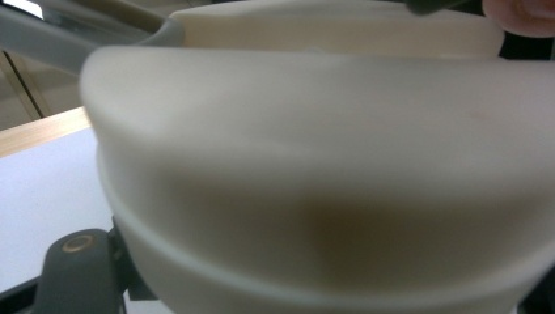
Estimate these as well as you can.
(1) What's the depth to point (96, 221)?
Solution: Approximately 16.3 cm.
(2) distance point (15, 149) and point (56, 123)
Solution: Approximately 4.9 cm.
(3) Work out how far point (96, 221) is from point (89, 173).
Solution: Approximately 5.1 cm.
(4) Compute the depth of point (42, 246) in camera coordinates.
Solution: Approximately 14.9 cm.
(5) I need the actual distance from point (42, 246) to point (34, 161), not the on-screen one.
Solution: Approximately 9.3 cm.
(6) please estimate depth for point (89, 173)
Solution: Approximately 19.8 cm.
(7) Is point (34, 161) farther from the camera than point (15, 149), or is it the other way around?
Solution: Point (15, 149).
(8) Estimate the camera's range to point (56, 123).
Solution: Approximately 30.1 cm.
